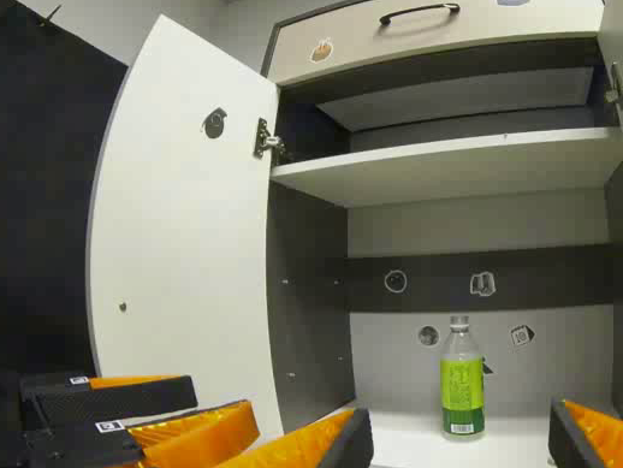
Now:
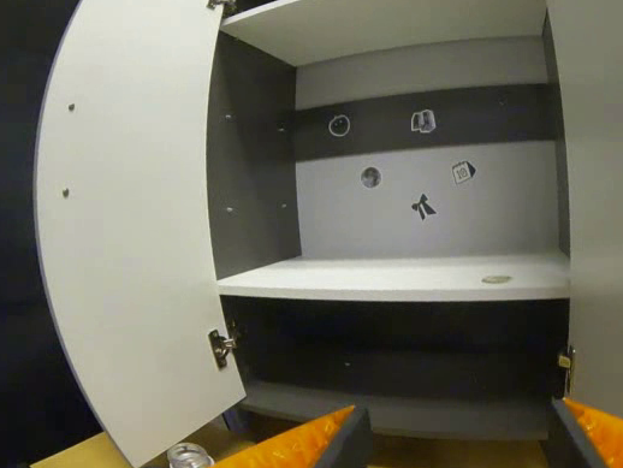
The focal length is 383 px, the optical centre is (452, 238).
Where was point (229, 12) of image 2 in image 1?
[278, 160]
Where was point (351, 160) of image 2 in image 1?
[408, 317]
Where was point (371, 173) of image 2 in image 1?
[428, 332]
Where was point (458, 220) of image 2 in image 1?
[516, 383]
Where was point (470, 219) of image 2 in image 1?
[528, 382]
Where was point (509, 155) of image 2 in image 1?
[569, 321]
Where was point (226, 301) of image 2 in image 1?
hidden
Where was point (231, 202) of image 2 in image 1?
[291, 367]
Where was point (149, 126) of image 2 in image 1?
[204, 309]
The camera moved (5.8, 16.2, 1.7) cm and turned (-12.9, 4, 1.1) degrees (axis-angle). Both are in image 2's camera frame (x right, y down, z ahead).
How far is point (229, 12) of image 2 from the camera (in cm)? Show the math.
Same point in image 1: (278, 160)
Lens distortion: too large to triangulate
Depth ≈ 41.9 cm
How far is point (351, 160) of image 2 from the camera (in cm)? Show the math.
Same point in image 1: (408, 317)
Lens distortion: too large to triangulate
Depth ≈ 64.1 cm
